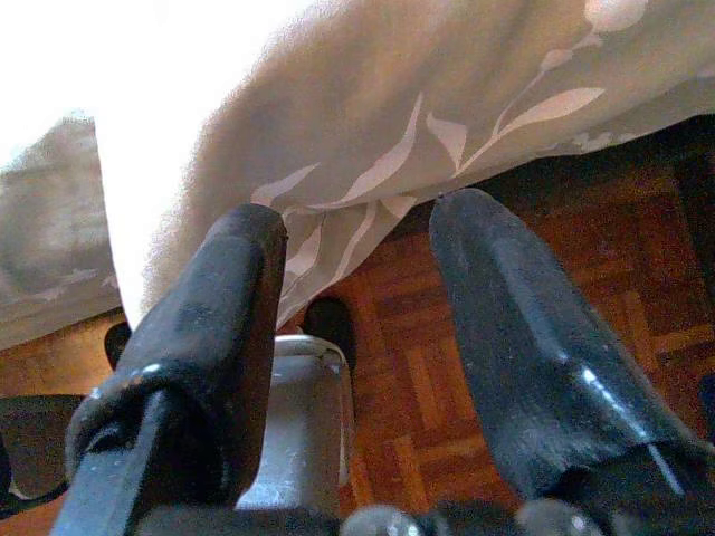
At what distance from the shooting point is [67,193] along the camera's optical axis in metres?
0.238

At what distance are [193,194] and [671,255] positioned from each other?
2.544ft

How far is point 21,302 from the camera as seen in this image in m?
0.313

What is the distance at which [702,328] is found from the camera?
0.711m

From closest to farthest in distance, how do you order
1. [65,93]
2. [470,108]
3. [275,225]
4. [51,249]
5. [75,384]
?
[275,225]
[470,108]
[65,93]
[51,249]
[75,384]

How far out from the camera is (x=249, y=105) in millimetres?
112

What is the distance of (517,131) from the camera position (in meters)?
0.190

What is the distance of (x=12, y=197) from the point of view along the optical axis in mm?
234

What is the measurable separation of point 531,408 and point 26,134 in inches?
10.22

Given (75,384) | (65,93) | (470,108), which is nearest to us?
(470,108)

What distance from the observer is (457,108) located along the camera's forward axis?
15.9cm

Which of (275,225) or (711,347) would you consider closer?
(275,225)

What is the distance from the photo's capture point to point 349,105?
5.10 inches

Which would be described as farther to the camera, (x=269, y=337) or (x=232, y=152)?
(x=232, y=152)

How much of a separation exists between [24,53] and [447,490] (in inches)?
28.92

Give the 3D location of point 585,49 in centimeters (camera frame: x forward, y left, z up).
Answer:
(15.2, -7.7, 7.3)

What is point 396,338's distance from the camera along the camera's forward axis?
0.674 meters

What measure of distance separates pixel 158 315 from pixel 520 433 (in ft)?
0.175

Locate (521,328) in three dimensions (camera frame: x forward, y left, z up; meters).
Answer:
(0.061, -0.022, -0.009)

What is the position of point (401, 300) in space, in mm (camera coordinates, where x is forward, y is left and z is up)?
(658, -60, -54)

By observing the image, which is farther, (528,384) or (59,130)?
(59,130)

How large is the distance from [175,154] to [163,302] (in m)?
0.073

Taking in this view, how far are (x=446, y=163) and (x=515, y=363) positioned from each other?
0.140 m
